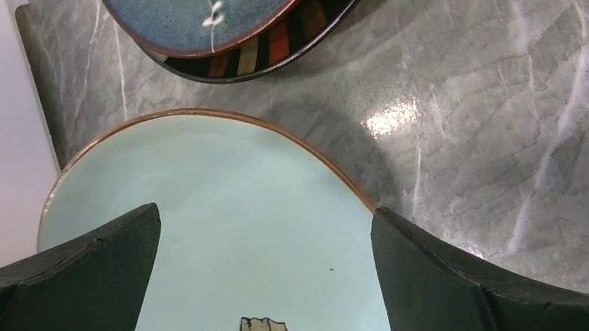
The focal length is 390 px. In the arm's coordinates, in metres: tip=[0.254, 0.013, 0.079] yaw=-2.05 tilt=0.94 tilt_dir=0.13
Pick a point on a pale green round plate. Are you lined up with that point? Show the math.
Pale green round plate: at (263, 315)
Spot straight below the gripper: (331, 192)
Error right in the picture ≈ -0.041 m
Error up in the picture ≈ -0.077 m
Picture right, in the arm's axes = (cos(yaw), sin(yaw)) = (cos(-2.05), sin(-2.05)) = (-0.461, -0.887)
Picture up, in the arm's axes = (-sin(yaw), cos(yaw)) = (0.887, -0.461)
Move = error right * picture right + error up * picture up = -0.041 * (-0.461, -0.887) + (-0.077) * (0.887, -0.461) = (-0.049, 0.072) m
Goal = tip + move = (0.254, 0.013) + (-0.049, 0.072) = (0.205, 0.085) m
Distance to move = sqrt((-0.049)^2 + 0.072^2) = 0.087 m
Lined up (within 0.02 m)? 0.087 >= 0.02, so no
